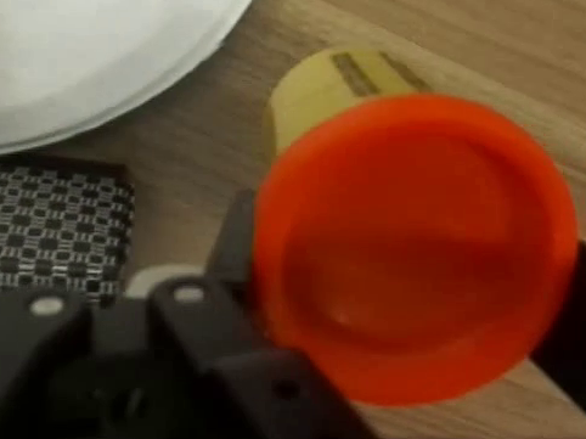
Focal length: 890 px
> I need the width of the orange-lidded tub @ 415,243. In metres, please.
0.050 metres.
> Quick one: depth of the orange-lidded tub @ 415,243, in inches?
5.5 inches.
